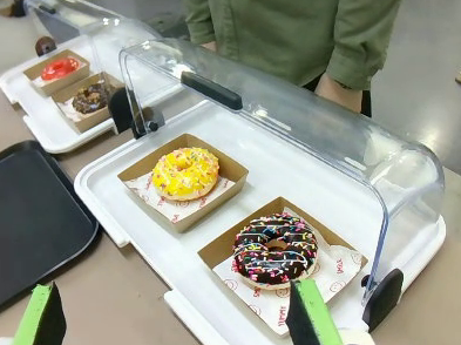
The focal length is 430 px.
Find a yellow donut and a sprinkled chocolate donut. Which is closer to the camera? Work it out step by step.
Yellow donut: at (184, 175), depth ≈ 56.6 cm
Sprinkled chocolate donut: at (276, 248), depth ≈ 44.0 cm
Compare the depths: 44.0 < 56.6
Answer: sprinkled chocolate donut
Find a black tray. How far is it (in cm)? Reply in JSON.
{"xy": [7, 222], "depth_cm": 60.8}
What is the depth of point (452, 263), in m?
0.423
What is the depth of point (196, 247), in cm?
50.8
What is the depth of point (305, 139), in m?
0.361
